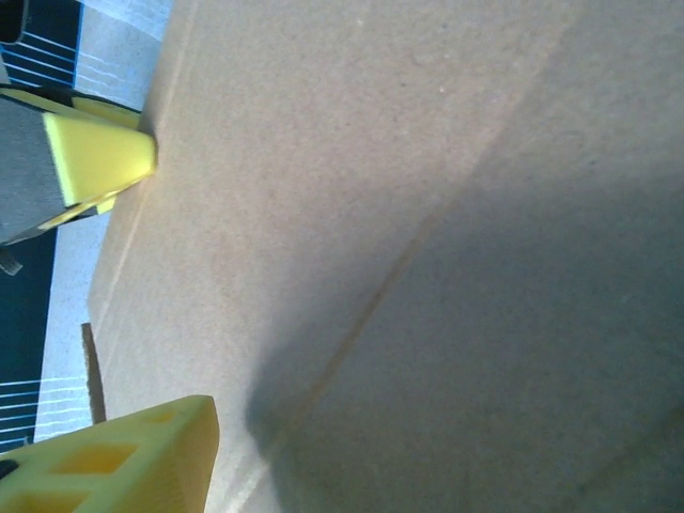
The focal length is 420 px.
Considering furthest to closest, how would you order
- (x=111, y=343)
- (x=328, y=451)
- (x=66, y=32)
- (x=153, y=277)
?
1. (x=66, y=32)
2. (x=111, y=343)
3. (x=153, y=277)
4. (x=328, y=451)

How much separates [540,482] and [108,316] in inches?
7.82

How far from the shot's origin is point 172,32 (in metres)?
0.159

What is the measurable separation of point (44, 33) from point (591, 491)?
86.6 centimetres

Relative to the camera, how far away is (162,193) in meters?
0.160

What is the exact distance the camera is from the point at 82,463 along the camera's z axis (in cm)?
7.0

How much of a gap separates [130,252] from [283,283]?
0.361ft

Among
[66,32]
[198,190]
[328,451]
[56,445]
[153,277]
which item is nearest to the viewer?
[56,445]

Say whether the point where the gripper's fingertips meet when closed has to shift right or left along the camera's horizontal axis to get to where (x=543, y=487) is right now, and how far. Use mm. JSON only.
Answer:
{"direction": "right", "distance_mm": 27}

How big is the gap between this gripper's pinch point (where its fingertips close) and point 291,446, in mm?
19

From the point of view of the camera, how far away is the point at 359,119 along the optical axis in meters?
0.087

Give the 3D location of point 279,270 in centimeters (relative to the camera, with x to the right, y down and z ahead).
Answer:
(-1.6, 0.3, 10.4)

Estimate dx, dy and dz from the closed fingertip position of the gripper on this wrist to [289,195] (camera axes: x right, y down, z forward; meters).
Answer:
(-0.015, -0.051, 0.009)

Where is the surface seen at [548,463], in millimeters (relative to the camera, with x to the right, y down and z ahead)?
(29, 29, 59)

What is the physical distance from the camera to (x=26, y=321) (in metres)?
0.657

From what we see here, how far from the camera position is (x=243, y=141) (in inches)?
4.67

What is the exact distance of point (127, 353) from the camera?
18.0 cm

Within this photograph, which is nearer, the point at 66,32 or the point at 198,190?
the point at 198,190

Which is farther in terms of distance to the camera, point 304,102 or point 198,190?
point 198,190

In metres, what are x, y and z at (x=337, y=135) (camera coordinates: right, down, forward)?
(-0.001, -0.027, 0.091)

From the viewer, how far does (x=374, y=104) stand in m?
0.084

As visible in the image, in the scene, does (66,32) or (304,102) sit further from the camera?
(66,32)

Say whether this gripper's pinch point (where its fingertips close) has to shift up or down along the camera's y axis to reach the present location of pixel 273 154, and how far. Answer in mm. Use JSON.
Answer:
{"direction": "up", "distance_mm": 62}

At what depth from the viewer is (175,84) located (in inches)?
6.16

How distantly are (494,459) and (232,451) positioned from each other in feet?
0.261

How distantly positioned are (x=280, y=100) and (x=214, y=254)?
1.98 inches

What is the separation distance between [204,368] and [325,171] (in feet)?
0.253
